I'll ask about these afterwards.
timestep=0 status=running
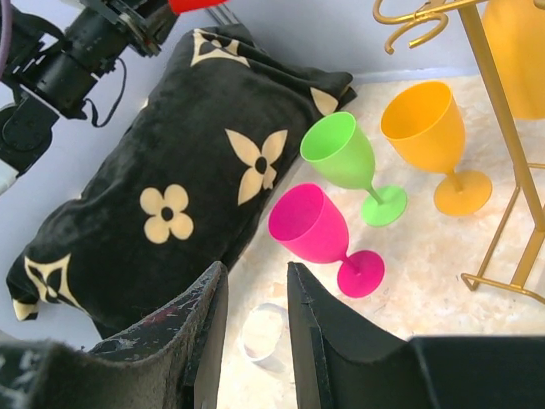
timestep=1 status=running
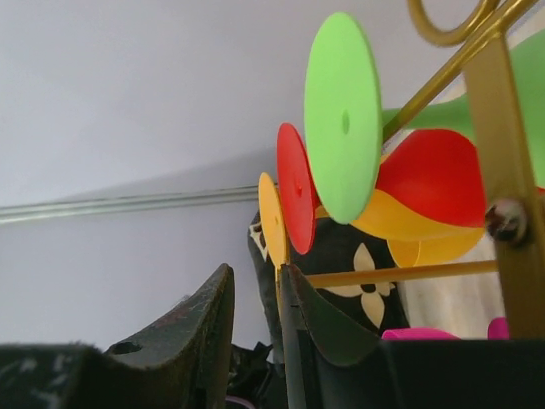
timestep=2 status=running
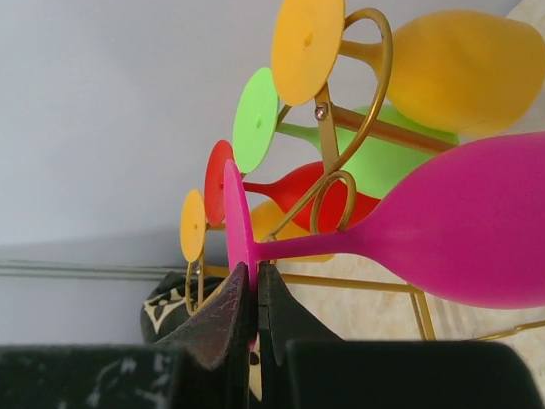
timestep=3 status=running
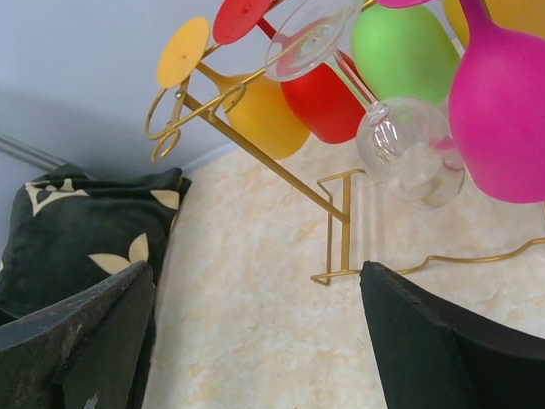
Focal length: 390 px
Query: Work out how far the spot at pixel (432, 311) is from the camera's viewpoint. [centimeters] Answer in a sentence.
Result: The spot at pixel (432, 311) sits 9 cm from the camera.
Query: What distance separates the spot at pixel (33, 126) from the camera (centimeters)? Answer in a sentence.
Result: Looking through the camera, the spot at pixel (33, 126) is about 86 cm away.
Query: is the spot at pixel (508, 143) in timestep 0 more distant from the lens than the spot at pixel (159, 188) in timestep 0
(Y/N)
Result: N
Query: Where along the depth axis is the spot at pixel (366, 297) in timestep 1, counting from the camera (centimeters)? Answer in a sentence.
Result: The spot at pixel (366, 297) in timestep 1 has a depth from the camera of 78 cm.
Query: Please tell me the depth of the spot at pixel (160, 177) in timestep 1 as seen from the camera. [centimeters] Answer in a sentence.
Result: The spot at pixel (160, 177) in timestep 1 appears at a camera distance of 89 cm.
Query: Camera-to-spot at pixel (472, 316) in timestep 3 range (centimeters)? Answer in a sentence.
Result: The spot at pixel (472, 316) in timestep 3 has a depth from the camera of 9 cm.
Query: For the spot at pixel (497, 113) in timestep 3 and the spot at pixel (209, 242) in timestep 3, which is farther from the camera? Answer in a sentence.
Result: Ranking the spot at pixel (497, 113) in timestep 3 and the spot at pixel (209, 242) in timestep 3 by depth, the farther comes out as the spot at pixel (209, 242) in timestep 3.
